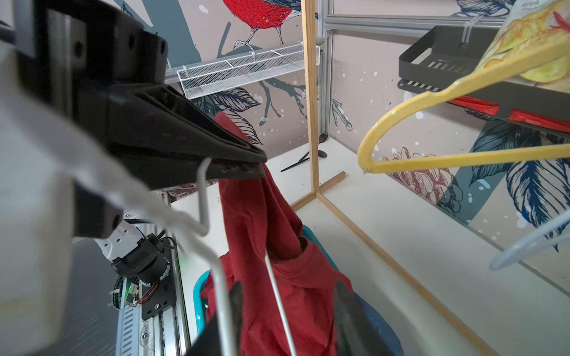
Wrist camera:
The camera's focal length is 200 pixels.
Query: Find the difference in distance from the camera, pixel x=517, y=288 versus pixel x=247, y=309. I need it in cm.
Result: 34.8 centimeters
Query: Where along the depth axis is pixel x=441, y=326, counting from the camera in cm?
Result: 39.3 centimeters
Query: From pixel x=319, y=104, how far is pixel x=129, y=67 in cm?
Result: 87.0 centimeters
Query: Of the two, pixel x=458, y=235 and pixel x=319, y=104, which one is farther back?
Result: Pixel x=319, y=104
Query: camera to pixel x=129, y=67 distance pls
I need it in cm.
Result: 10.4 centimeters
